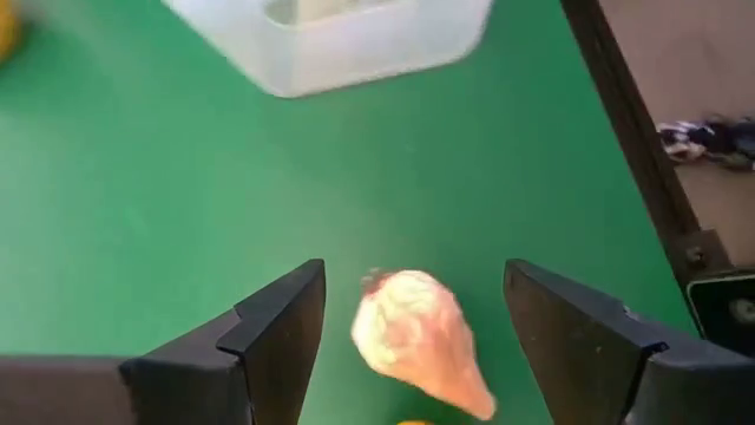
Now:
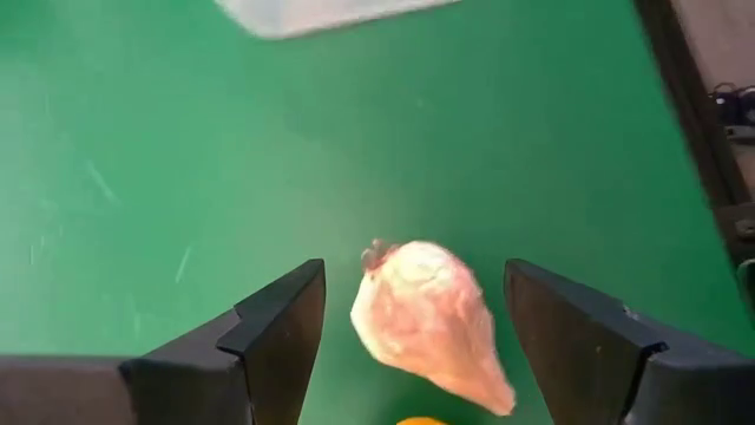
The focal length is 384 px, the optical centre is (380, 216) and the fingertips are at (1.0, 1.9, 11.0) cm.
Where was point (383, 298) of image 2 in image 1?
[378, 316]
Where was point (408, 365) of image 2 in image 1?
[400, 373]
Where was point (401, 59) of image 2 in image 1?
[395, 114]
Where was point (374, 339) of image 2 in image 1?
[370, 351]
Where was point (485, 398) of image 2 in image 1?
[468, 404]
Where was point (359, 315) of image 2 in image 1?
[357, 331]
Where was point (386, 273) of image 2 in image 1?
[381, 296]
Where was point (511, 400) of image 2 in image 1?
[492, 407]
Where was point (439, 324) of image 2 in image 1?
[426, 338]
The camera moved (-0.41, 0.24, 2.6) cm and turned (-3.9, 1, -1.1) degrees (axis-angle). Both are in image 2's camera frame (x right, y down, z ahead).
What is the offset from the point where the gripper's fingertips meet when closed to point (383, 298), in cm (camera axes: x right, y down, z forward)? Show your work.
Same point in image 1: (378, 316)
Lens distortion: small
With the camera's turn undone = (378, 316) rotated by (3.9, -1, 1.1) degrees = (370, 288)
Shift in x = 370 - 383 = -13 px
Pixels from centre = 370 - 380 = -10 px
Depth = (focal length * move right - pixels from centre * move ahead) / shift = (384 * (-0.41) - (-10) * 2.6) / (-13) = (-157.44 - (-26)) / (-13) = -131.44 / (-13) = 10.1 cm
Right of the camera = (x - centre x) * depth / focal length = (383 - 380) * 10.1 / 384 = 0.1 cm
Down from the camera = (y - centre y) * depth / focal length = (298 - 216) * 10.1 / 384 = 2.2 cm
From the fingertips = (right, down, depth) - fingertips = (0.1, 2.2, 10.1) - (1.0, 1.9, 11.0) = (-0.9, 0.3, -0.9) cm
Between the fingers? yes
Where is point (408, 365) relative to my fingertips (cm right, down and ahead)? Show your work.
Same point in image 1: (400, 373)
Lens distortion: small
With the camera's turn undone = (400, 373) rotated by (3.9, -1, 1.1) degrees = (390, 343)
Shift in y = 343 - 365 = -22 px
Pixels from centre = 343 - 216 = 127 px
Depth = (focal length * move down - pixels from centre * move ahead) / shift = (384 * 0.24 - 127 * 2.6) / (-22) = (92.16 - 330.2) / (-22) = -238.04 / (-22) = 10.8 cm
Right of the camera = (x - centre x) * depth / focal length = (408 - 380) * 10.8 / 384 = 0.8 cm
Down from the camera = (y - centre y) * depth / focal length = (365 - 216) * 10.8 / 384 = 4.2 cm
From the fingertips = (right, down, depth) - fingertips = (0.8, 4.2, 10.8) - (1.0, 1.9, 11.0) = (-0.2, 2.3, -0.2) cm
Between the fingers? no
